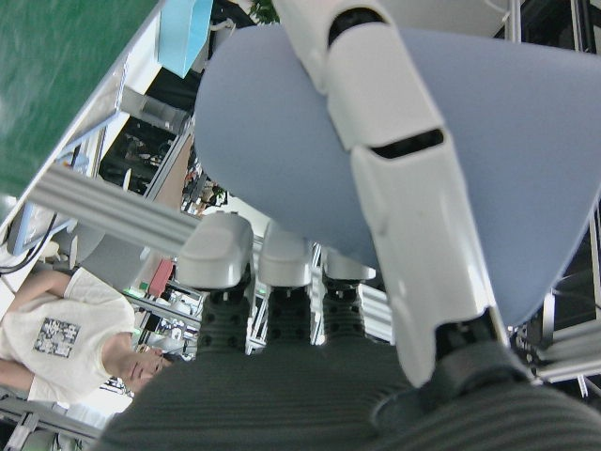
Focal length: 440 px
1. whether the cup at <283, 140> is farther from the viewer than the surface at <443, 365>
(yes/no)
yes
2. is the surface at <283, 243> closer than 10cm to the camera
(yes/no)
no
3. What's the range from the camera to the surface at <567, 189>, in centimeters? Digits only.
8.1
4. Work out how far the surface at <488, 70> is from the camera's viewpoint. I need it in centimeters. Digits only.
8.8
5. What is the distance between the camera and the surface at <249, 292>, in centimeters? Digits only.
16.1
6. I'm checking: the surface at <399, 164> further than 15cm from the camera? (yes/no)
no
